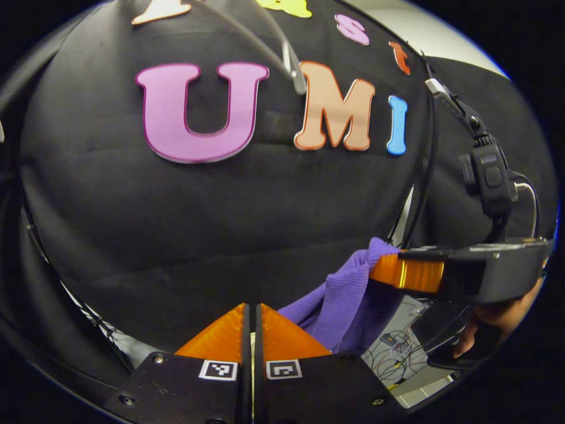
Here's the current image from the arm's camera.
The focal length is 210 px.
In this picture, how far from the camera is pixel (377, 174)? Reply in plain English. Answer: In camera coordinates, pixel (377, 174) has a depth of 27.6 inches.
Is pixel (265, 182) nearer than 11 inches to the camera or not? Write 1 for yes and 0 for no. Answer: 0
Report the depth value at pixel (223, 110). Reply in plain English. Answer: The depth of pixel (223, 110) is 16.0 inches.
